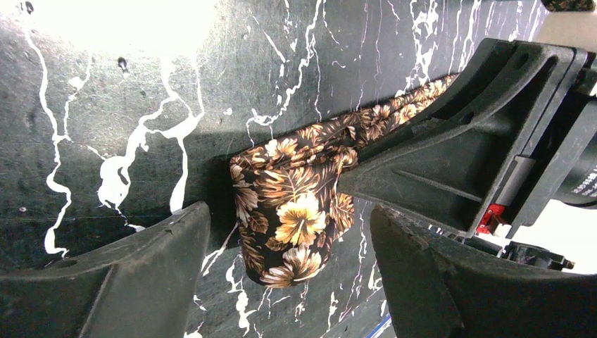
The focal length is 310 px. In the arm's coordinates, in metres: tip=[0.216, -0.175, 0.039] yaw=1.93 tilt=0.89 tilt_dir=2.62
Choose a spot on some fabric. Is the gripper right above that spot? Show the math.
Fabric: at (295, 215)
Spot straight below the gripper: (288, 208)
Error right in the image ≈ -0.007 m (measured in the arm's xy plane; from this camera angle, the point appears right of the landing spot)
Error up in the image ≈ 0.004 m
Image right, in the arm's axes = (cos(yaw), sin(yaw)) = (cos(1.93), sin(1.93)) = (-0.352, 0.936)
Image up, in the arm's axes = (-sin(yaw), cos(yaw)) = (-0.936, -0.352)
Move = error right · image right + error up · image up = -0.007 · (-0.352, 0.936) + 0.004 · (-0.936, -0.352) = (-0.001, -0.008) m
Goal = tip + move = (0.216, -0.175) + (-0.001, -0.008) = (0.215, -0.183) m
Distance to move = √((-0.001)² + (-0.008)²) = 0.008 m
Lined up (within 0.02 m)? 0.008 < 0.02, so yes
